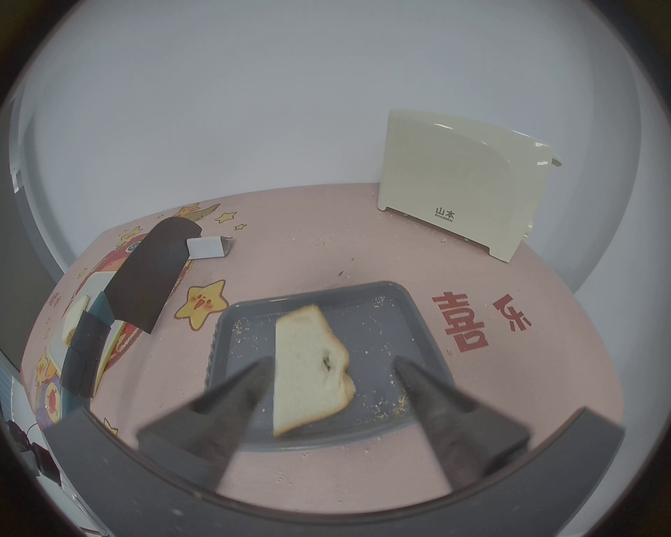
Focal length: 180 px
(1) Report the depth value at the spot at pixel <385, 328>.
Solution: I'd estimate 0.135 m.
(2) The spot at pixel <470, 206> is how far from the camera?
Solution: Looks like 0.191 m.
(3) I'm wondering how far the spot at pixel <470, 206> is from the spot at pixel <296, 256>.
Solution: The distance is about 0.226 m.
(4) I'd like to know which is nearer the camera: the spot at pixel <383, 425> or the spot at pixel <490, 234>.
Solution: The spot at pixel <383, 425>, it seems.
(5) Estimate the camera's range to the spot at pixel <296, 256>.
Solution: 0.208 m.
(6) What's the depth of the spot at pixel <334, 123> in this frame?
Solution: The depth is 0.316 m.
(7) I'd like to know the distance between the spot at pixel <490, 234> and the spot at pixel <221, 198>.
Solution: Roughly 0.535 m in a straight line.
